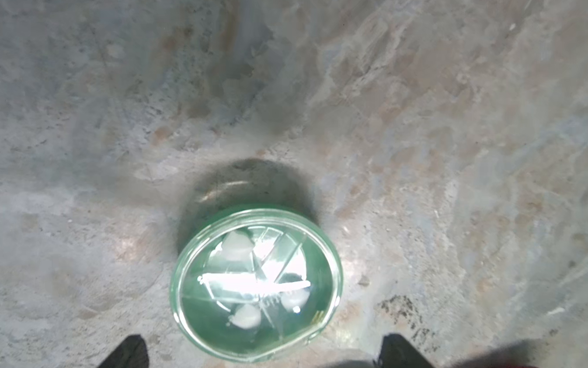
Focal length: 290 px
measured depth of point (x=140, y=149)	4.7 in
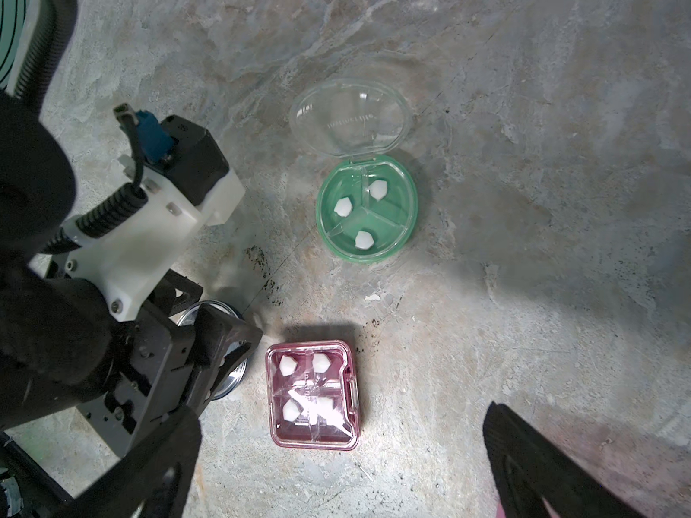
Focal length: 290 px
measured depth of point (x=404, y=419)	8.0 in
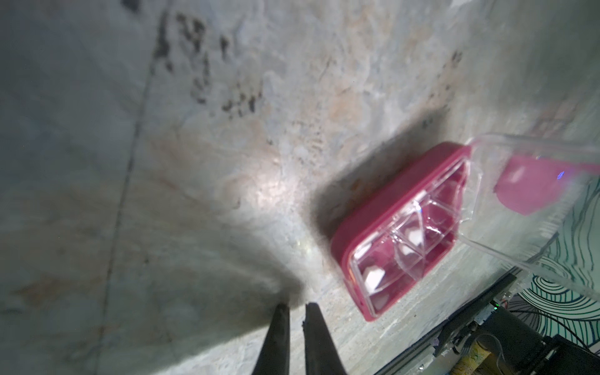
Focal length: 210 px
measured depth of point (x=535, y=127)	5.7 in
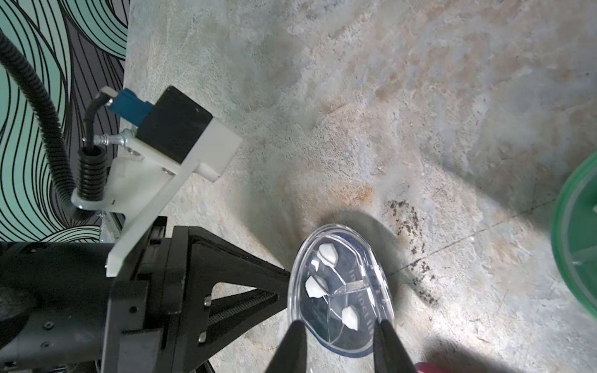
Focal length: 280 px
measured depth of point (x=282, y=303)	8.0 in
